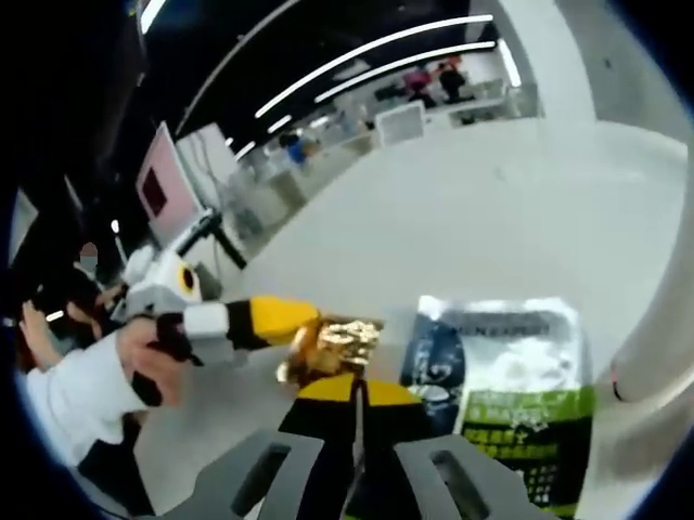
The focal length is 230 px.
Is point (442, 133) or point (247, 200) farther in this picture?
point (247, 200)

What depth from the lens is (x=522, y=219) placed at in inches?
7.32

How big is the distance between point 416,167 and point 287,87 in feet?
12.77

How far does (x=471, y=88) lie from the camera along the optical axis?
2352 mm

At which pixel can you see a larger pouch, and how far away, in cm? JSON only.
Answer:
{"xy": [511, 378], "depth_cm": 9.3}

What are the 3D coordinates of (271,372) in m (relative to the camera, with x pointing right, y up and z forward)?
(-0.078, -0.089, 0.176)

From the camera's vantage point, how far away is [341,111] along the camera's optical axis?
10.007 ft

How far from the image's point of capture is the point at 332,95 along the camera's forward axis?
288.6 cm

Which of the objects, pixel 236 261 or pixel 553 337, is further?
pixel 236 261

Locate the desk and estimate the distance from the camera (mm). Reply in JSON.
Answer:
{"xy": [454, 229], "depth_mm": 223}

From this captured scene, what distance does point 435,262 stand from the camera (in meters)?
0.20

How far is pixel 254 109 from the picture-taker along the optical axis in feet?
9.83

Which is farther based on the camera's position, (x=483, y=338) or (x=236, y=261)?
(x=236, y=261)

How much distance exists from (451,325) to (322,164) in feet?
8.31

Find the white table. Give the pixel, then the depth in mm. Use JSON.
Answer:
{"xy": [435, 238], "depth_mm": 225}

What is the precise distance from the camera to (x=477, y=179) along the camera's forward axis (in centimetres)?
29.1

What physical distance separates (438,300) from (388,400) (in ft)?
0.30

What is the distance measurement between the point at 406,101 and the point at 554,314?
383.8cm

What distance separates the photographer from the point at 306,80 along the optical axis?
8.852 feet

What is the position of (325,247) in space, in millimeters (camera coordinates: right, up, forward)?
(-49, 32, 320)

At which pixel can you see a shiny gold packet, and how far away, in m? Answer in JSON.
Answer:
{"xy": [331, 345], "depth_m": 0.137}
